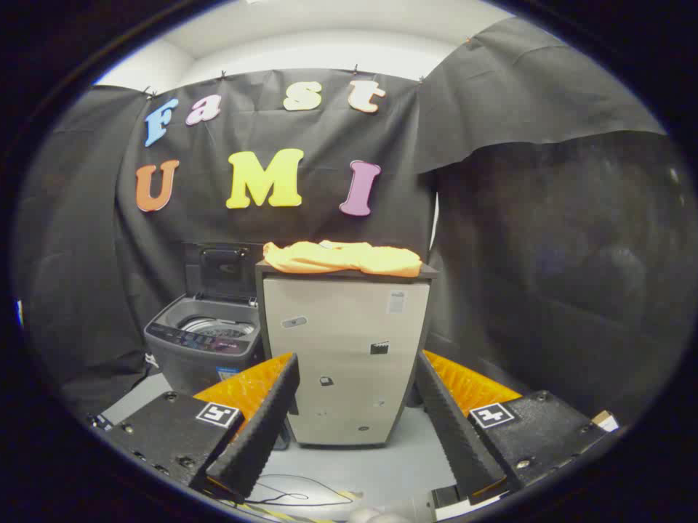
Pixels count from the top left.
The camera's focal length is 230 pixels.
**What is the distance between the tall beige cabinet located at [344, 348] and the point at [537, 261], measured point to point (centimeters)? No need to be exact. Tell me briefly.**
Roughly 58 cm in a straight line.

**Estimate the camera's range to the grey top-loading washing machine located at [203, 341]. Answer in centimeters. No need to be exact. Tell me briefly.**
Looks like 49 cm.

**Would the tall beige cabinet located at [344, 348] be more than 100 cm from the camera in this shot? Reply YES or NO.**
NO

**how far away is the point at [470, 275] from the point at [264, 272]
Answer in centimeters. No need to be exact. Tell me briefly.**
72 cm or so.

